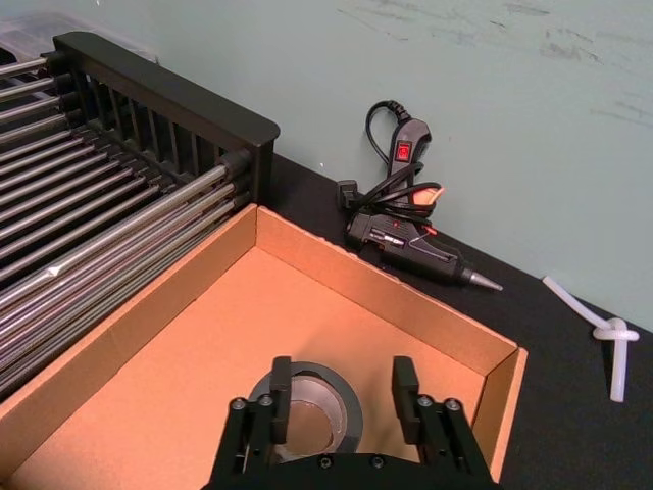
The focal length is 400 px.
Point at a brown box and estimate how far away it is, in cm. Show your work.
Pixel: (128, 408)
Endpoints: (72, 347), (517, 347)
Apparent size = 517 − 72 = 445 px
Physical size ≈ 24.0 cm
Depth = focal length × physical size ÷ apparent size = 400 × 24.0 ÷ 445 = 21.6 cm
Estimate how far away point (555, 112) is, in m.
0.26
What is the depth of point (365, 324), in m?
0.28
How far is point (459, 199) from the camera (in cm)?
33.0
